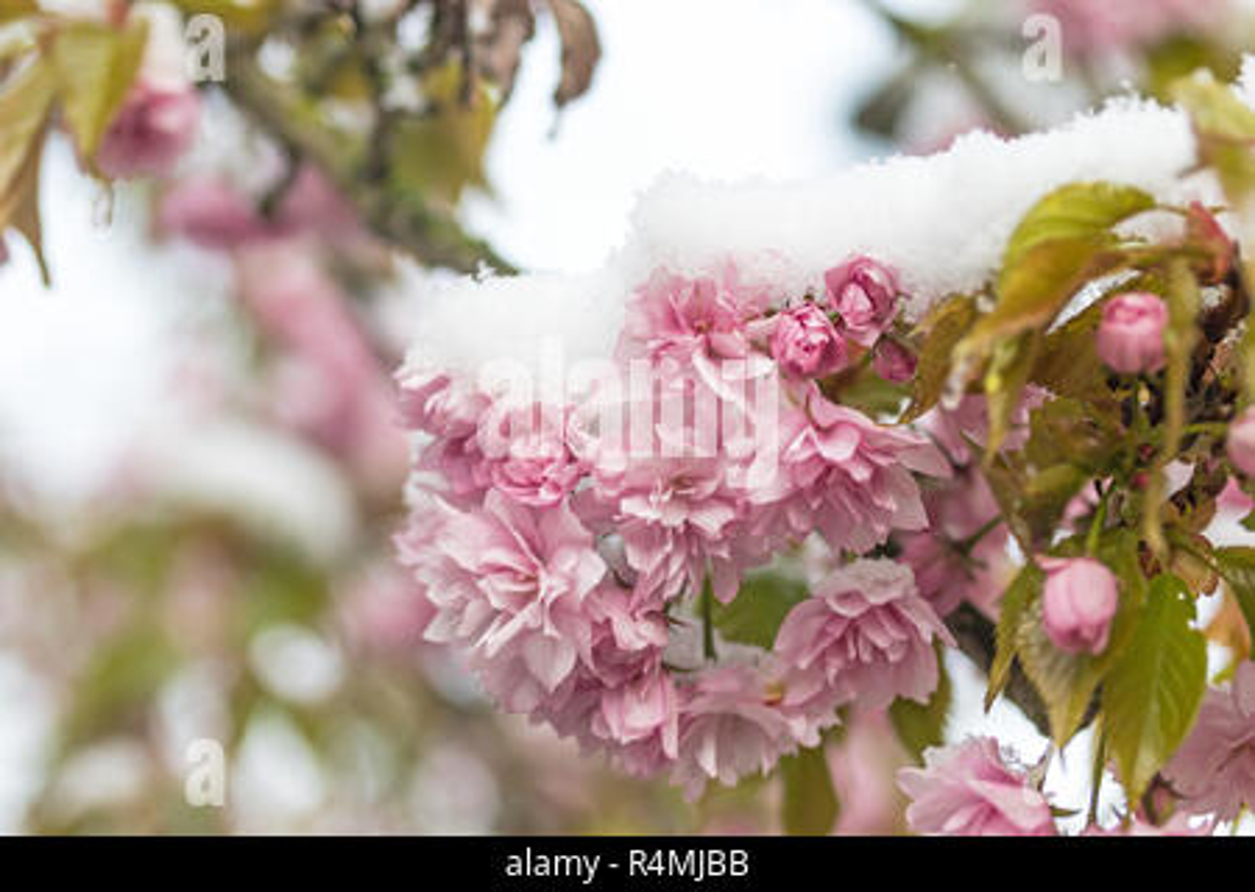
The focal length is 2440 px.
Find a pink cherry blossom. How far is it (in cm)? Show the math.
Position in the image: (520, 595)
Opposite edges: (508, 500), (531, 709)
Apparent span = √((531 - 508)² + (709 - 500)²) = 210 px
True span ≈ 4.3 cm
Depth = focal length × true span / apparent span = 2440 × 4.3 / 210 = 50.0 cm
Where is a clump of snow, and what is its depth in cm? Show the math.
Position in the image: (812, 232)
Opposite edges: (419, 333), (1248, 73)
Apparent span = √((1248 - 419)² + (333 - 73)²) = 869 px
True span ≈ 17.6 cm
Depth = focal length × true span / apparent span = 2440 × 17.6 / 869 = 49.4 cm
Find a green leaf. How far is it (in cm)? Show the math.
Position in the image: (1172, 391)
Opposite edges: (1153, 550), (1186, 263)
Apparent span = √((1186 - 1153)² + (550 - 263)²) = 289 px
True span ≈ 5.1 cm
Depth = focal length × true span / apparent span = 2440 × 5.1 / 289 = 43.1 cm
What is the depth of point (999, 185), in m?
0.469
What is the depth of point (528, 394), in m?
0.506
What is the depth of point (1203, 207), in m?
0.446
